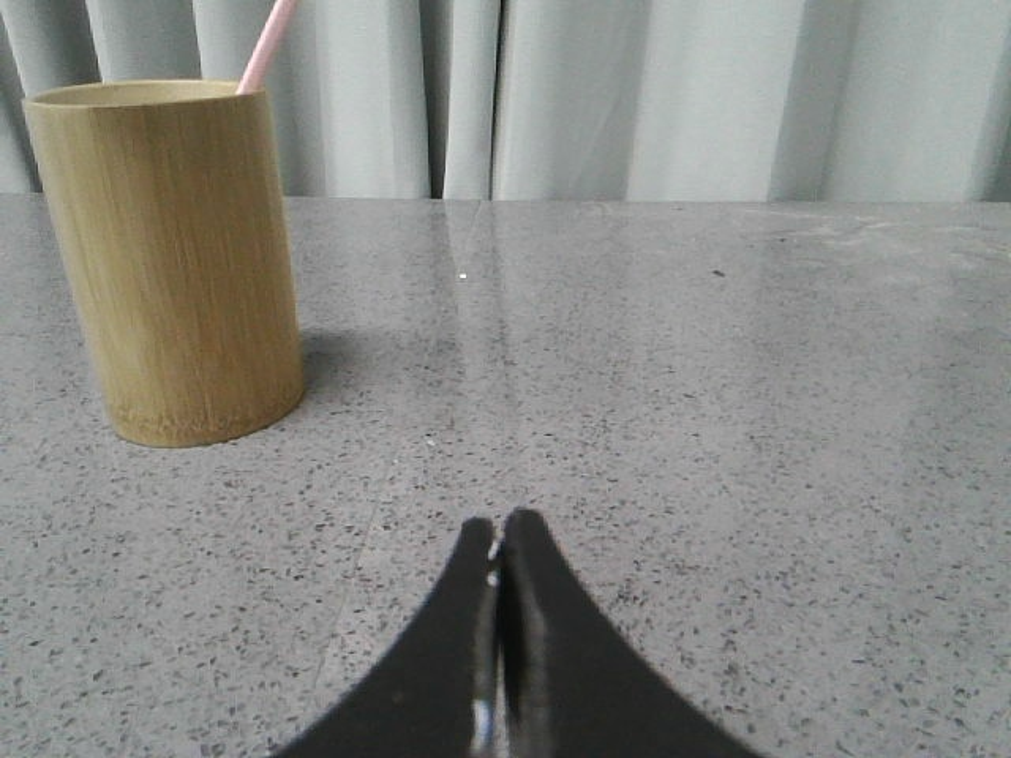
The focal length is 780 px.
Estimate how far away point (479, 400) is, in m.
0.34
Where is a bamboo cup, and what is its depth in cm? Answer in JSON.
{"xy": [160, 169], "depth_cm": 25.7}
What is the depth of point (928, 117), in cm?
62.8
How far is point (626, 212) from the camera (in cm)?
62.7
